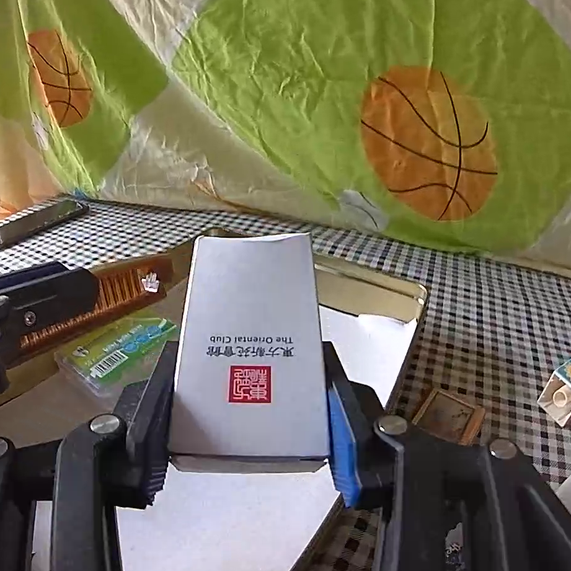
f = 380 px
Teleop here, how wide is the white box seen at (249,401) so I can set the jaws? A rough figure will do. 4 cm.
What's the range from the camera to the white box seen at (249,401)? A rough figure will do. 9 cm.
